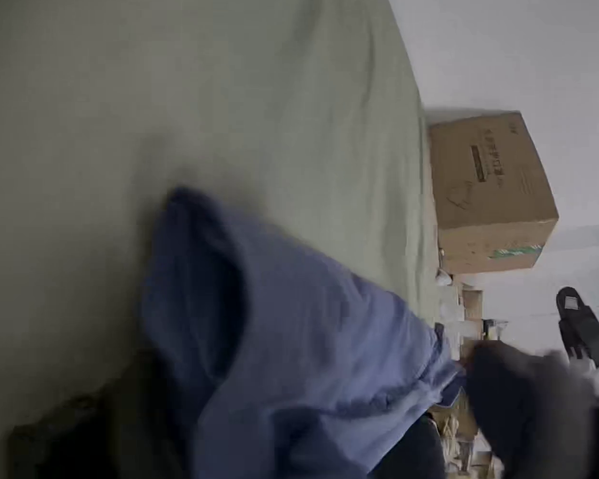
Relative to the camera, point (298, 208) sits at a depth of 15.4cm.
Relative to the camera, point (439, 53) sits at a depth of 80.6cm.
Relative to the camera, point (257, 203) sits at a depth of 12.5cm.
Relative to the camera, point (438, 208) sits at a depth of 95.9cm.
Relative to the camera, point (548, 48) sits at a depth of 56.6cm.
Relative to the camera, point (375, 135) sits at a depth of 29.1cm.
